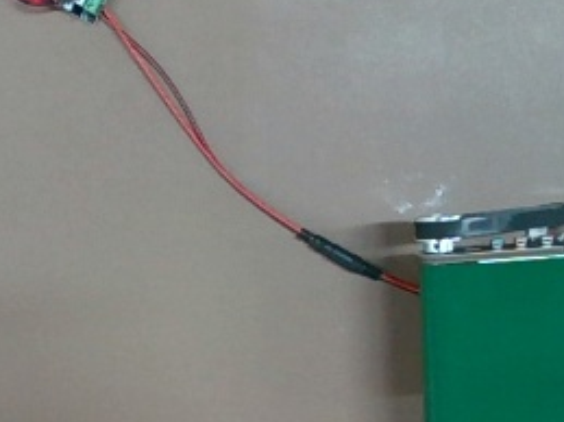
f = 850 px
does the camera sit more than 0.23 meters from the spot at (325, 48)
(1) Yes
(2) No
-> (1)
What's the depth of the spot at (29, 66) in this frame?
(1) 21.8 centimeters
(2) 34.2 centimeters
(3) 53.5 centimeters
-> (3)
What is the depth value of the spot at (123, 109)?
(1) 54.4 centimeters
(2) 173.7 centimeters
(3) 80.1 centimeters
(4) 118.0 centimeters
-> (1)
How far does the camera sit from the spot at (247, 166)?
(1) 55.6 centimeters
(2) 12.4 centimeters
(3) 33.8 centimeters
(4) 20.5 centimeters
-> (1)
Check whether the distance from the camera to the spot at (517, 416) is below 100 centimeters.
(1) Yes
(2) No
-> (1)
